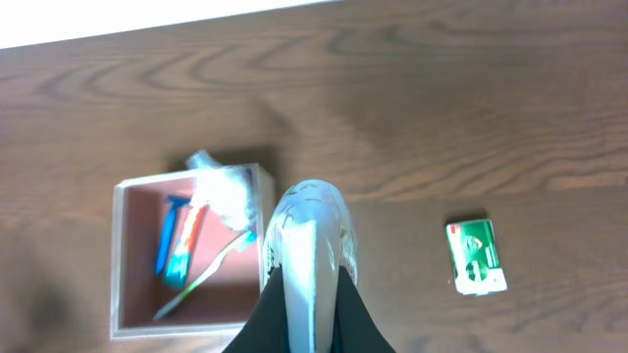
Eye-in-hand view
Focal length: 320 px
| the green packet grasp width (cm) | 5.2 |
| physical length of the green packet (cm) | 9.1 |
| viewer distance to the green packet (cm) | 39.6 |
